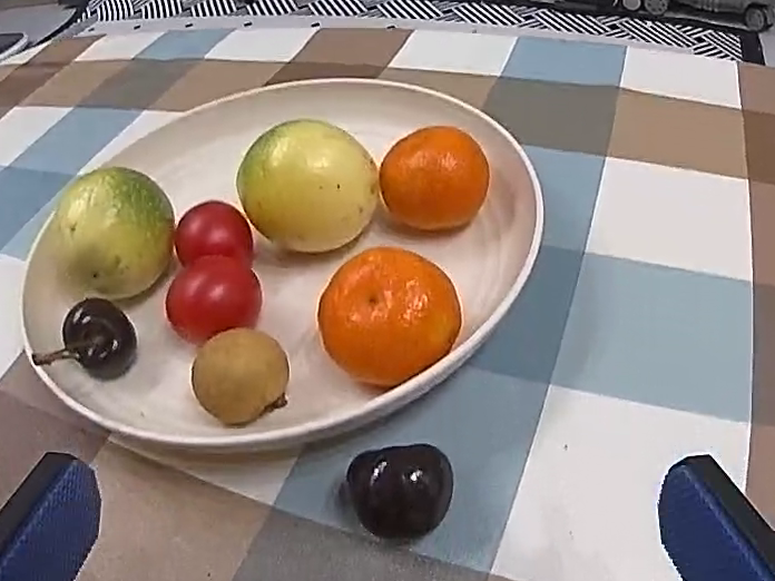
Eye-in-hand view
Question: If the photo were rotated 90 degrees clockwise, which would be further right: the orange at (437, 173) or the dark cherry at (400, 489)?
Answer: the orange

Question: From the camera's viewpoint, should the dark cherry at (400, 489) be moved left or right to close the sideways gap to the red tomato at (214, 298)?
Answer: left

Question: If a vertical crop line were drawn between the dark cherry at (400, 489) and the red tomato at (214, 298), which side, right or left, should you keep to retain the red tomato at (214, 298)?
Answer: left

